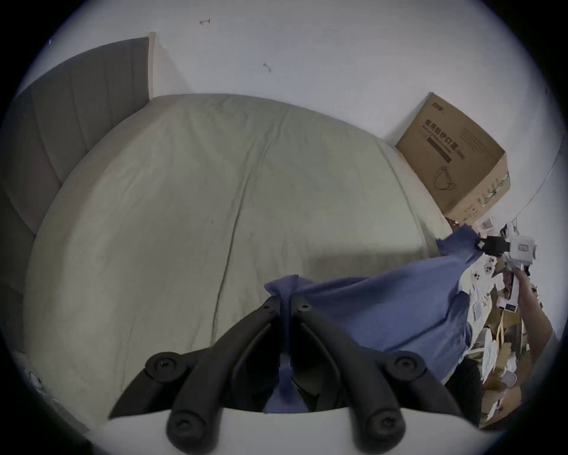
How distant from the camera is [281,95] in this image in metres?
0.671

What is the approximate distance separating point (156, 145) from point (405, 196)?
31.10 inches

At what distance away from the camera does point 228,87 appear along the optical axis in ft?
1.981

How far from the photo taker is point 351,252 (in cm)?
28.9

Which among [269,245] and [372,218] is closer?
[269,245]

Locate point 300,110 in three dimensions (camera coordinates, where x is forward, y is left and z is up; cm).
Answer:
(66.8, -7.7, 55.3)

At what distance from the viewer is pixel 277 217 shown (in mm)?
287

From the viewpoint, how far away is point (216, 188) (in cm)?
28.6

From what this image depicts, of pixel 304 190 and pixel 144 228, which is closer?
pixel 144 228

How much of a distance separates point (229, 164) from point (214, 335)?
12.33 inches

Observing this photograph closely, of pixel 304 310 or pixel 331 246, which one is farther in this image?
pixel 331 246

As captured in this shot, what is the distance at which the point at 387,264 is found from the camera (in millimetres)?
298

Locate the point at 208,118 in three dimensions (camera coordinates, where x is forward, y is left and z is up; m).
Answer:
(0.431, 0.242, 0.350)

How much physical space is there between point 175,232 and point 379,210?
44.5 centimetres

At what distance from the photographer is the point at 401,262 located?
0.314 metres

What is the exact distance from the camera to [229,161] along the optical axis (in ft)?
1.097

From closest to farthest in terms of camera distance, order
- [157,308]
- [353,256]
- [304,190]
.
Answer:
[157,308] → [353,256] → [304,190]

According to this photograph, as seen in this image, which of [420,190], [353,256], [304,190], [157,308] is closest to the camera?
[157,308]

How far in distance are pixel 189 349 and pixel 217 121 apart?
560 millimetres

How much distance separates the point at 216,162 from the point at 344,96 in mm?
796

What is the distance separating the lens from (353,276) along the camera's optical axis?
265 mm

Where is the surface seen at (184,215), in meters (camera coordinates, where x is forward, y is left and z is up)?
(0.240, 0.161, 0.020)

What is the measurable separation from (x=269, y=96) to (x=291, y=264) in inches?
32.72
